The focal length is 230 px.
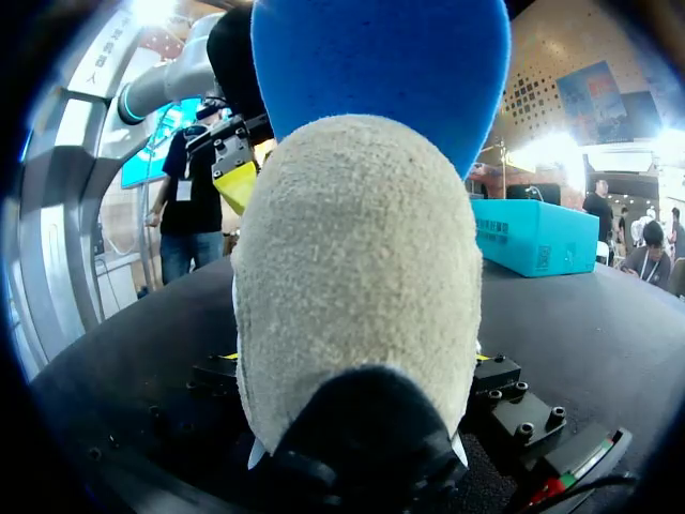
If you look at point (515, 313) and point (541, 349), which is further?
point (515, 313)

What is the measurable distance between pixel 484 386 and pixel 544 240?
39.7 cm

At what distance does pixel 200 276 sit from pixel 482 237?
0.616 meters

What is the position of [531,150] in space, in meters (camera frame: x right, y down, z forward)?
(4.509, -2.936, 3.998)

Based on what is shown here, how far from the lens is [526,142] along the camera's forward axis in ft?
13.214

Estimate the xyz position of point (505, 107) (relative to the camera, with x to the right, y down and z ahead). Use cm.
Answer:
(408.6, -430.8, 408.5)

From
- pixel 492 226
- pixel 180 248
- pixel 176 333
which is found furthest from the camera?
pixel 180 248

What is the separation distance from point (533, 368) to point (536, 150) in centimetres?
655.9

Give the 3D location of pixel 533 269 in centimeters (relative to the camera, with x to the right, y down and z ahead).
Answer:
(32.1, 1.1, 32.1)

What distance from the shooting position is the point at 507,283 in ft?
1.015

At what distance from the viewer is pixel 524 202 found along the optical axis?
0.324 meters

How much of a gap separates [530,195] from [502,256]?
615.1 centimetres

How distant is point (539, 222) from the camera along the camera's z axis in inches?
11.70

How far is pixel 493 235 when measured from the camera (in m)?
0.438

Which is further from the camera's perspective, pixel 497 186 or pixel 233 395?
pixel 497 186

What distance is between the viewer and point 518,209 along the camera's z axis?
346 mm

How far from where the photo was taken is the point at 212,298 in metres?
0.252

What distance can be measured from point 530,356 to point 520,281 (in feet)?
0.762

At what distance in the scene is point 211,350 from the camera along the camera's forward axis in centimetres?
14.9

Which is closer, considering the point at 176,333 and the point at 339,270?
the point at 339,270

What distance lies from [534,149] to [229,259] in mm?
6662

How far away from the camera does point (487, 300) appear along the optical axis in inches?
9.92

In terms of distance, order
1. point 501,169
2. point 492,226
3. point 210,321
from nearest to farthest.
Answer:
1. point 210,321
2. point 492,226
3. point 501,169
